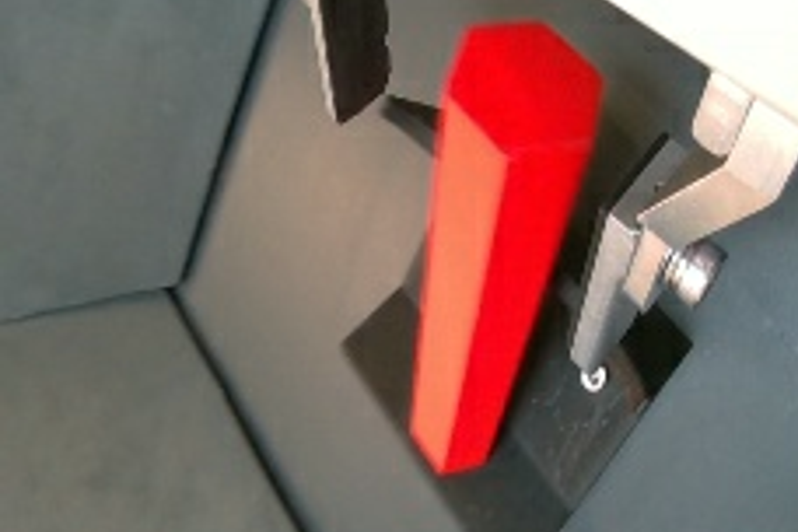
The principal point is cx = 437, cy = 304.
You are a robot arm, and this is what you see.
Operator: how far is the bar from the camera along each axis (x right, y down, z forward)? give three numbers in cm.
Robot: (1.5, -1.2, 14.3)
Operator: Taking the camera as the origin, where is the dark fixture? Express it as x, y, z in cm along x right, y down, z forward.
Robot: (4.1, 5.4, 25.4)
